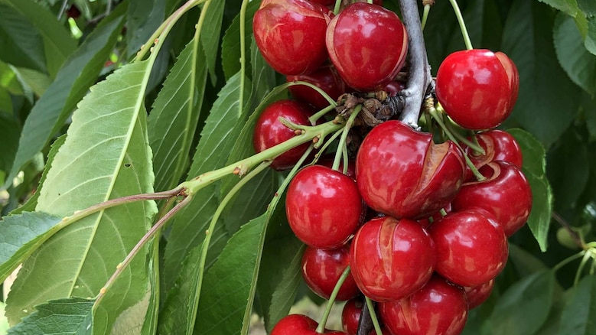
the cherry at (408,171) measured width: 1.1 inches.
